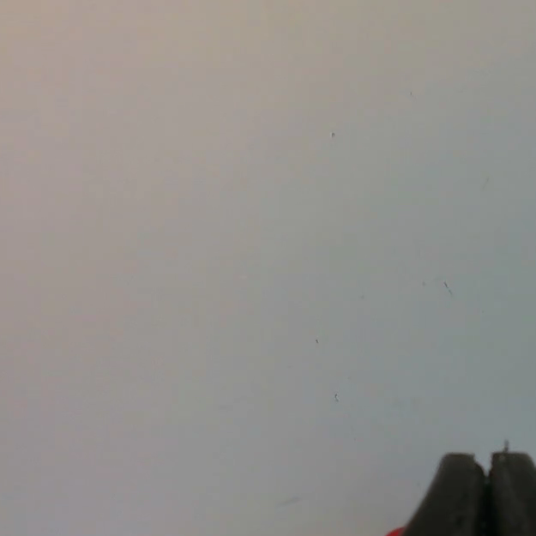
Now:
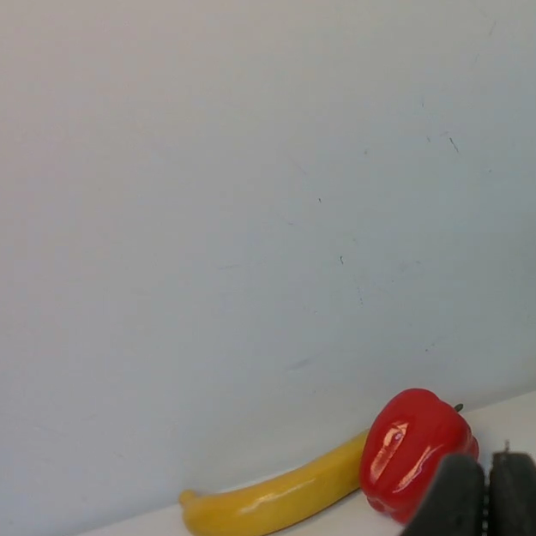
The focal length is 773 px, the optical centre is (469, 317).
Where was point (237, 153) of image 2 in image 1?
[236, 297]
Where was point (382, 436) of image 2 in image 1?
out of view
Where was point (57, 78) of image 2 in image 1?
[66, 232]
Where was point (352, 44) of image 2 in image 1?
[351, 196]
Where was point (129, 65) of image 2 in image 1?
[136, 219]
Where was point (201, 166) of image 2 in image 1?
[201, 311]
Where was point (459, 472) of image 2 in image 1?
on the gripper
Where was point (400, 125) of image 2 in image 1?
[395, 269]
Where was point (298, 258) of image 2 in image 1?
[292, 396]
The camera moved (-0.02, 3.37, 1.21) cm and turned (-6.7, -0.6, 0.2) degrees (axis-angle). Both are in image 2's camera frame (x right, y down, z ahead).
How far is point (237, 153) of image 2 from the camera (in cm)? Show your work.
Same point in image 1: (236, 297)
Lens distortion: small
Without the rotation = (236, 297) rotated by (6.7, 0.6, -0.2) degrees = (242, 207)
Shift in y = 207 − 153 = 54 px
Pixels from centre = 207 − 317 = -110 px
Depth = (focal length × move down − pixels from centre × move ahead) / shift = (773 × 3.37 − (-110) × 1.21) / 54 = (2605.01 − (-133.1)) / 54 = 2738.11 / 54 = 50.7 cm
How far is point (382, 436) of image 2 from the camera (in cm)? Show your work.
Same point in image 1: out of view, so can't triangulate
Depth ≈ 52.6 cm
